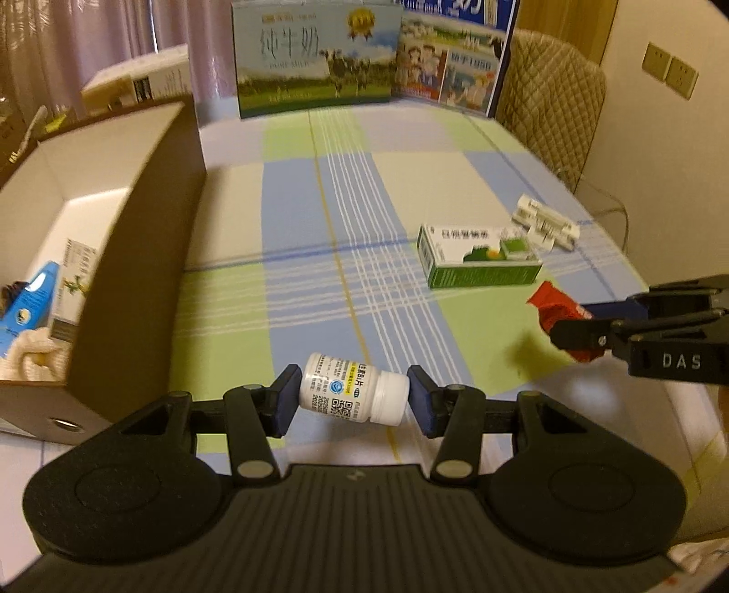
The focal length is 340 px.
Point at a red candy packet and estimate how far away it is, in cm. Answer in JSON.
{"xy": [552, 305], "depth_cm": 16.8}
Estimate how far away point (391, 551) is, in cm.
3.9
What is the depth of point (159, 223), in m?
0.225
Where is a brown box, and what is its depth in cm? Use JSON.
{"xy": [117, 182], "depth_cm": 34.2}
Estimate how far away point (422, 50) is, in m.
0.483
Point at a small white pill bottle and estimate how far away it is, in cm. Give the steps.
Pixel: (350, 390)
Edges: (303, 378), (406, 404)
Size in pixels = √((406 − 303)² + (404 − 378)²) = 106 px
Real size ≈ 4.2 cm
Distance from the camera = focal length × real size ÷ size in pixels = 340 × 4.2 ÷ 106 = 13.5 cm
